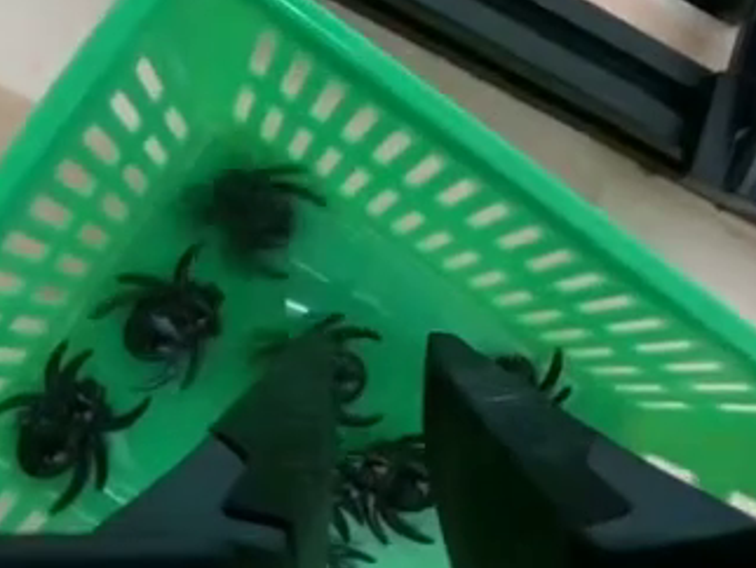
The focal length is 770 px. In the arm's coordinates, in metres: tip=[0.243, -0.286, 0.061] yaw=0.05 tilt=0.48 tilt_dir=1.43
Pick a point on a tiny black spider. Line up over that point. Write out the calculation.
Tiny black spider: at (245, 203)
Going straight down, the gripper lands at: (336, 364)
Error right in the picture ≈ -0.020 m
Error up in the picture ≈ 0.035 m
Picture right, in the arm's axes = (cos(yaw), sin(yaw)) = (cos(0.05), sin(0.05)) = (0.999, 0.050)
Picture up, in the arm's axes = (-sin(yaw), cos(yaw)) = (-0.050, 0.999)
Move = error right · picture right + error up · picture up = -0.020 · (0.999, 0.050) + 0.035 · (-0.050, 0.999) = (-0.022, 0.034) m
Target = tip + move = (0.243, -0.286) + (-0.022, 0.034) = (0.221, -0.252) m
Length of the move = √((-0.022)² + 0.034²) = 0.040 m
Already lined up (within 0.02 m)? 0.040 ≥ 0.02, so no
